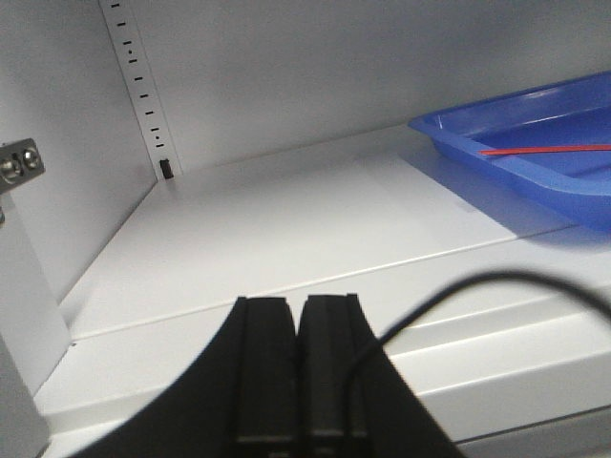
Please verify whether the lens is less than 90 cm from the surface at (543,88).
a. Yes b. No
a. Yes
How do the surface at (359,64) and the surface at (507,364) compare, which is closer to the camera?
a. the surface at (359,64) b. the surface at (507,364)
b. the surface at (507,364)
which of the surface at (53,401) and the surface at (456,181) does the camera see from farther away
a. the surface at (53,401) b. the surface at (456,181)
b. the surface at (456,181)
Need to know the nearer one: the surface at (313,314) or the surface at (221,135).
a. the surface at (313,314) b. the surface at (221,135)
a. the surface at (313,314)
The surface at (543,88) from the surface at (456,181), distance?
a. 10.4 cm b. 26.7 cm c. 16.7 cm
c. 16.7 cm
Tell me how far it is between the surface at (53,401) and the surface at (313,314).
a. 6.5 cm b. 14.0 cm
b. 14.0 cm
